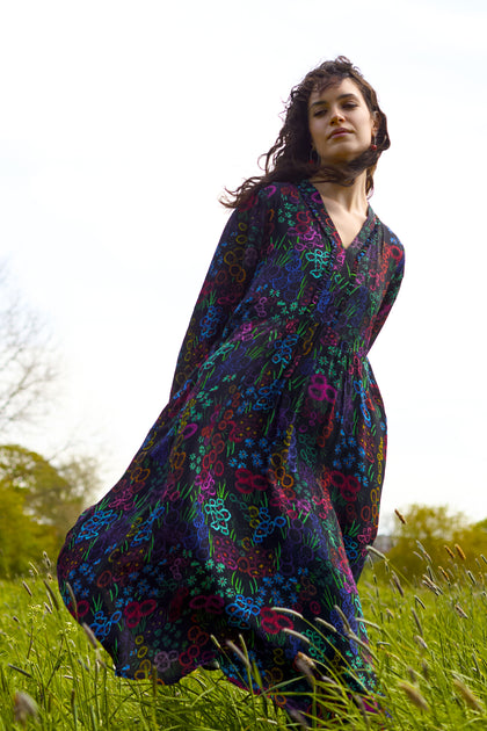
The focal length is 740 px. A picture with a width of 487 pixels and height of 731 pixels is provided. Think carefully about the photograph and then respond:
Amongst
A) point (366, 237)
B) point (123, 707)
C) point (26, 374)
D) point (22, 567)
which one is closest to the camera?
point (123, 707)

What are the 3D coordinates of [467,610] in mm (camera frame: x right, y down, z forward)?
(985, 1076, 3236)

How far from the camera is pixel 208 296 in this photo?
269cm

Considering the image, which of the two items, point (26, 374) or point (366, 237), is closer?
point (366, 237)

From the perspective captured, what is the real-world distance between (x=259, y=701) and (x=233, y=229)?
1602mm

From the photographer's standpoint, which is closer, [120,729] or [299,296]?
[120,729]

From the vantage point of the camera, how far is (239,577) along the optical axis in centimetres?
204

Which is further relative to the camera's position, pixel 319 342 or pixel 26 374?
pixel 26 374

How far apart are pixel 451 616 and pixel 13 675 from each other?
1849 mm

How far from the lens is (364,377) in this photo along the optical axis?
8.67 feet

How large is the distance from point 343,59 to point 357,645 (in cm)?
238

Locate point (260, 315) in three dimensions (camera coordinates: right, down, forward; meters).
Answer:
(0.06, -0.17, 2.48)

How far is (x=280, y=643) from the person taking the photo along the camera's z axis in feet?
6.51

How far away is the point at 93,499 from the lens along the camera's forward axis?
15000 mm

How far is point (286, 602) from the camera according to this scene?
2.08 metres

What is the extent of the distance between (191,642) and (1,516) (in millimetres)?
8326

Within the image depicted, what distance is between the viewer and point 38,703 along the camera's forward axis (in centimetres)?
222

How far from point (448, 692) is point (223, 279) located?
1.54 meters

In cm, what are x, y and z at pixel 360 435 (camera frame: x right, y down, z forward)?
(39, 23, 247)

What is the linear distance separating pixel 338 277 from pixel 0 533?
26.4ft

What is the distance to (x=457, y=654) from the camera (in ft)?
7.77

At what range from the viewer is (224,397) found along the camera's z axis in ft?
7.45

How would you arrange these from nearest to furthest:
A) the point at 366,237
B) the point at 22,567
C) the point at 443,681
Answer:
the point at 443,681 → the point at 366,237 → the point at 22,567
